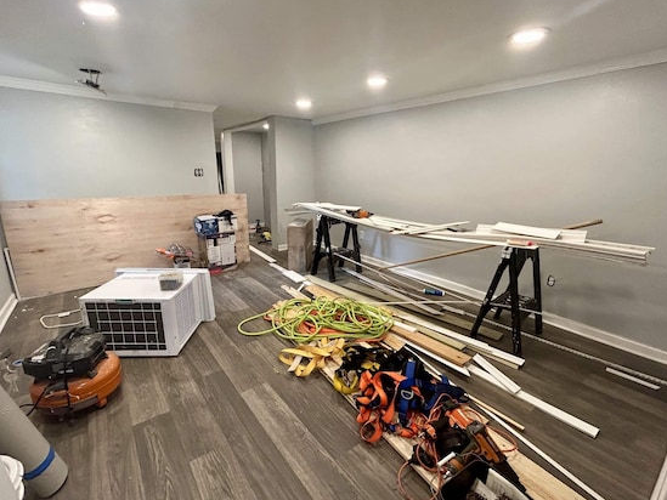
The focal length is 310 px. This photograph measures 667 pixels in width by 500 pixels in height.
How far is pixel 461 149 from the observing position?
339 cm

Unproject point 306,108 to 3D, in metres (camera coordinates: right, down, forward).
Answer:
(-0.37, -1.94, 4.24)

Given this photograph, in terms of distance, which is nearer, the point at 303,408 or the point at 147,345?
the point at 303,408

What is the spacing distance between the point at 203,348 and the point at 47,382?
0.94 metres

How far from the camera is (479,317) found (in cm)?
254

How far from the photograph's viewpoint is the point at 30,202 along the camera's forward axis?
126 inches

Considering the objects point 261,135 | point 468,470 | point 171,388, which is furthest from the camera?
point 261,135

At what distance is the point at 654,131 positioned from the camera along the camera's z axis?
2256 mm

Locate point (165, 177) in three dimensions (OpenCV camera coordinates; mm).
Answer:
(-2270, -978, 4164)

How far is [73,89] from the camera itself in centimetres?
331

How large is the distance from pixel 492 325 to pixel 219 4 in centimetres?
307

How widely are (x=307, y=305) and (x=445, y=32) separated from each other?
239 cm

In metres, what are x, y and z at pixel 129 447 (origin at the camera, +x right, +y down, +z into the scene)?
(-1.06, 1.03, 1.61)

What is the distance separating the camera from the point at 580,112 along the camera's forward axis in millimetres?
2547

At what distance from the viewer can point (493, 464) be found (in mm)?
1349

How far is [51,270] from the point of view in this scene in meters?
3.39

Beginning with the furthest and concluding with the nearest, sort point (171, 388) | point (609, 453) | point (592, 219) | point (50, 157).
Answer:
1. point (50, 157)
2. point (592, 219)
3. point (171, 388)
4. point (609, 453)

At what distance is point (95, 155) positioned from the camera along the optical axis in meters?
3.63

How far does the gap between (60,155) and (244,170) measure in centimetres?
345

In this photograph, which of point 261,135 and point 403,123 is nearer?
point 403,123

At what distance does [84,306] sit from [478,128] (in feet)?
12.5

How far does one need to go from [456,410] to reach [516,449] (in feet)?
1.05
